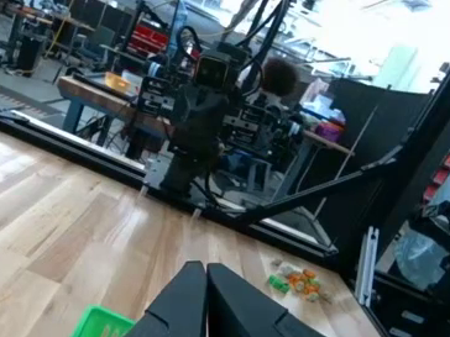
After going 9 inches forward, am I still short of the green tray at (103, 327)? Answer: no
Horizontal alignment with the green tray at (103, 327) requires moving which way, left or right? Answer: Looks like left.
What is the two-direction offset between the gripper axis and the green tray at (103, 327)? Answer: It's 2.4 inches left and 4.7 inches down.
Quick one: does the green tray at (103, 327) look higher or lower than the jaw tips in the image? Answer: The green tray at (103, 327) is lower in the image.
